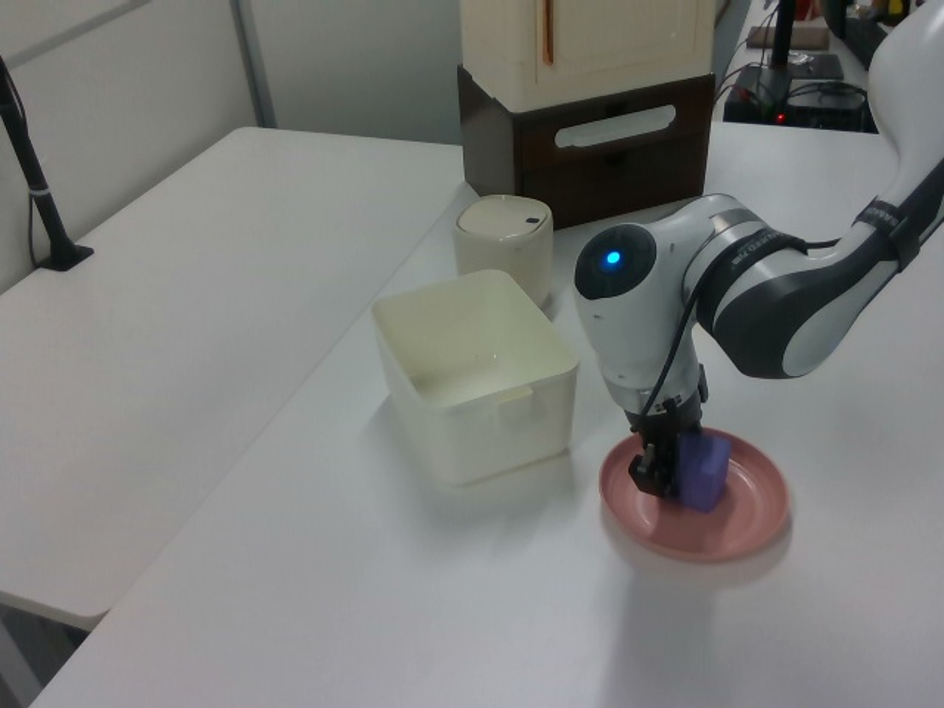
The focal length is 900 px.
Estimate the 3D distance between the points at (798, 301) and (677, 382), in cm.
15.1
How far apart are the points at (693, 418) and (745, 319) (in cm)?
19.3
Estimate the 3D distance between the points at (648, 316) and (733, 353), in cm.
7.3
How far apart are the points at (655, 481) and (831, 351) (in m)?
0.246
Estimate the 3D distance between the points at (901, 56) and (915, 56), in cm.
1.0
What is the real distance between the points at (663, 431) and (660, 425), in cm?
1.1
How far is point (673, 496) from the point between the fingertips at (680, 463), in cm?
4.2
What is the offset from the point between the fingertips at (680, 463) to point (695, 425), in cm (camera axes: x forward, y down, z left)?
-1.0, -4.3, -1.3
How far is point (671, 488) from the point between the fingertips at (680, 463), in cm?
4.8
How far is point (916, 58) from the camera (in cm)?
70.5
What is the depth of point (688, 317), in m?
0.781
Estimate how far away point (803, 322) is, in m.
0.669
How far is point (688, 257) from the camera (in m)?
0.729
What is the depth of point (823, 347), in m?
0.686
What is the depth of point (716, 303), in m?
0.714
